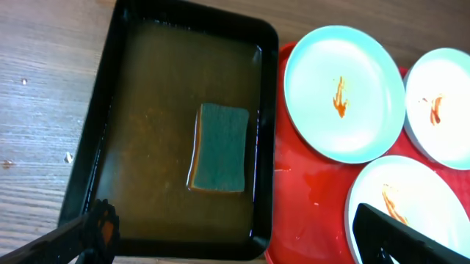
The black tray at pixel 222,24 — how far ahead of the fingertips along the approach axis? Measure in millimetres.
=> 252 mm or so.
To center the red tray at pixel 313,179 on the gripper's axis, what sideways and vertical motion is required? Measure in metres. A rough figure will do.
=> The gripper should go 0.10 m right and 0.11 m down.
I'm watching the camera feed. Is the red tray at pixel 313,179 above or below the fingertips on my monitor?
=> The red tray at pixel 313,179 appears above the fingertips in the 2D image.
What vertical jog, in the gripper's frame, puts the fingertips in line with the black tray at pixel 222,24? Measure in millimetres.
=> The gripper should go 63 mm up.
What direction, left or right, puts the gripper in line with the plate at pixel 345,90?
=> Right for the plate at pixel 345,90.
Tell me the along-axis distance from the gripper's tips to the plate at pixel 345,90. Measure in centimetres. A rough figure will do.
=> 25 cm ahead.
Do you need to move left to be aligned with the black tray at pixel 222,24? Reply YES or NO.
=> YES
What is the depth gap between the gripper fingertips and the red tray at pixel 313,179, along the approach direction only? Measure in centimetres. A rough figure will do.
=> 17 cm forward.
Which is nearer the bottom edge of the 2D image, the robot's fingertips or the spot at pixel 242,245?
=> The spot at pixel 242,245 is nearer the bottom of the 2D image than the robot's fingertips.
